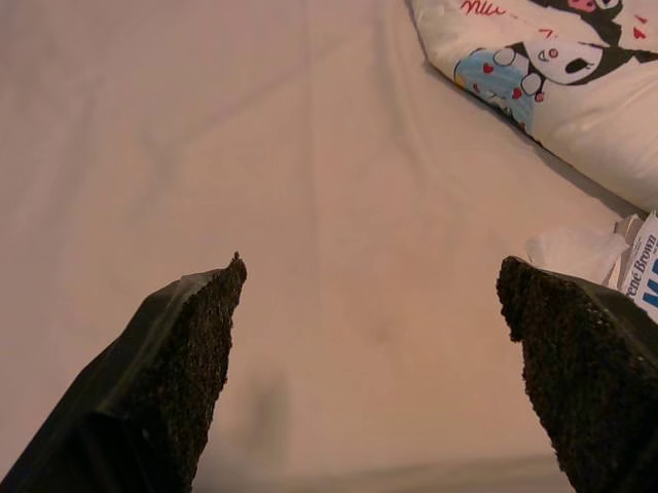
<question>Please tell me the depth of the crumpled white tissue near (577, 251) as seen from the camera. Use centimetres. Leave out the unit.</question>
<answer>46.6</answer>
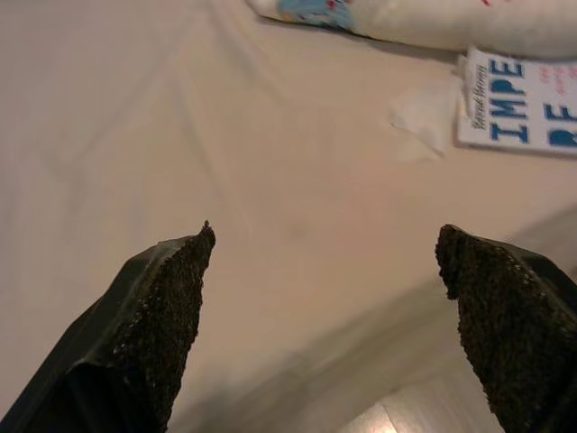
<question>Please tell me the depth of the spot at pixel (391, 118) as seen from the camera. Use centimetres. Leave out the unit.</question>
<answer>47.7</answer>
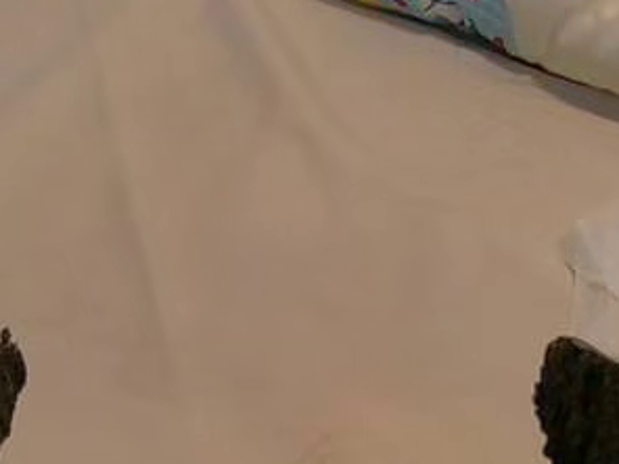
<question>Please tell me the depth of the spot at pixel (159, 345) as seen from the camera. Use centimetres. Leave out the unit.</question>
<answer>46.3</answer>
